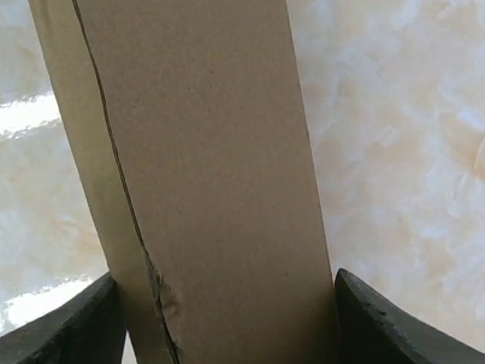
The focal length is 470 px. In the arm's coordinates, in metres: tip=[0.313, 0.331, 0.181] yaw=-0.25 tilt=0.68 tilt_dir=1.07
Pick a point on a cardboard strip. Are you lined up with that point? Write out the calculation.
Cardboard strip: at (212, 228)
Spot straight below the gripper: (234, 283)
Gap right in the picture ≈ -0.012 m
Gap up in the picture ≈ 0.026 m
Picture right, in the arm's axes = (cos(yaw), sin(yaw)) = (cos(-0.25), sin(-0.25)) = (0.969, -0.247)
Picture up, in the arm's axes = (-sin(yaw), cos(yaw)) = (0.247, 0.969)
Move = gap right * picture right + gap up * picture up = -0.012 * (0.969, -0.247) + 0.026 * (0.247, 0.969) = (-0.005, 0.028) m
Target = tip + move = (0.313, 0.331) + (-0.005, 0.028) = (0.308, 0.359) m
Length of the move = sqrt((-0.005)^2 + 0.028^2) = 0.028 m
Lined up (within 0.02 m)? 0.028 >= 0.02, so no
